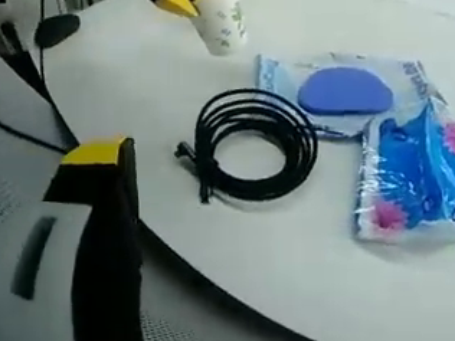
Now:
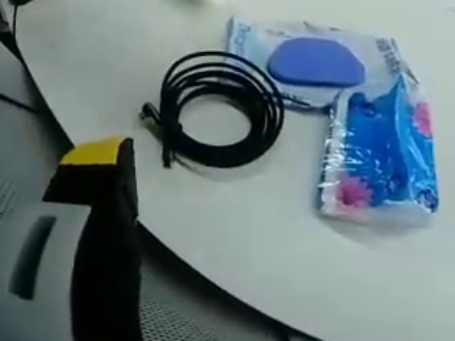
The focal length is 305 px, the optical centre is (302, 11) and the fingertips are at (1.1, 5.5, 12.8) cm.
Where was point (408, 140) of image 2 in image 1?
[440, 160]
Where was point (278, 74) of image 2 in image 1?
[309, 106]
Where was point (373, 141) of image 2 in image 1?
[406, 165]
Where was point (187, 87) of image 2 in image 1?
[221, 124]
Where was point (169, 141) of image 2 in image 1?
[205, 178]
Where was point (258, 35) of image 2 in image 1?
[287, 69]
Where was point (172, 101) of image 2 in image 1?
[206, 139]
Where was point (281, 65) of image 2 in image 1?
[311, 97]
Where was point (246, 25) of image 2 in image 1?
[274, 60]
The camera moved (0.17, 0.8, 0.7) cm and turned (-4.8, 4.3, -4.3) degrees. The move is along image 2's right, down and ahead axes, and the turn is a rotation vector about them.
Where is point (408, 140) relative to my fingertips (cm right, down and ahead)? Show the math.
Same point in image 1: (440, 160)
Lens distortion: too large to triangulate
Estimated depth ≈ 22.5 cm
Right of the camera ≈ 8.7 cm
Down from the camera ≈ 10.7 cm
Offset = (right, down, depth) − fingertips = (8.7, 10.7, 22.5) − (1.1, 5.5, 12.8) = (7.6, 5.2, 9.7) cm
If I closed now, would that point be between the fingertips? no
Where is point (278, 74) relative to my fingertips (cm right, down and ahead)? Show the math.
Same point in image 1: (309, 106)
Lens distortion: small
Without the rotation = (309, 106) rotated by (4.8, -4.3, 4.3) degrees = (280, 78)
Parallax in y = 78 − 74 = 4 px, too small to triangulate
Estimated depth ≈ 32.4 cm
Right of the camera = (x − centre x) × depth ÷ focal length = (278 − 302) × 32.4 ÷ 305 = -2.5 cm
Down from the camera = (y − centre y) × depth ÷ focal length = (74 − 11) × 32.4 ÷ 305 = 6.7 cm
Offset = (right, down, depth) − fingertips = (-2.5, 6.7, 32.4) − (1.1, 5.5, 12.8) = (-3.6, 1.2, 19.6) cm
If I closed now, would that point be between the fingertips? no
